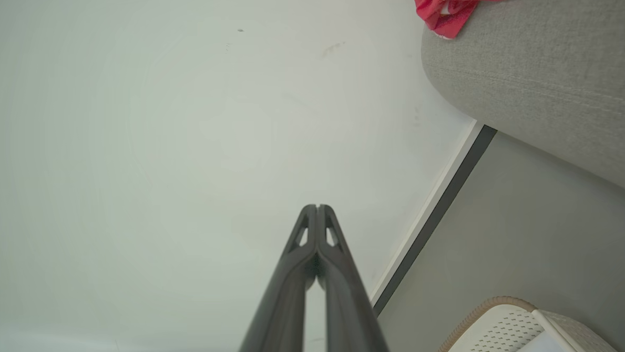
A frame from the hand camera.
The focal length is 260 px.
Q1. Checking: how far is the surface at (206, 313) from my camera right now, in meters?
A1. 0.787

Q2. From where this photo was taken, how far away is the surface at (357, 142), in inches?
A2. 22.9

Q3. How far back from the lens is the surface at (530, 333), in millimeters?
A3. 364

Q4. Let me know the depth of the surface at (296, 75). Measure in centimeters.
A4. 51.4

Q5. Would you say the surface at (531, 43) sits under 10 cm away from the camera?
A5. nope

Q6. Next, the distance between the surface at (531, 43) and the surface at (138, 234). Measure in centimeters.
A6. 80.6

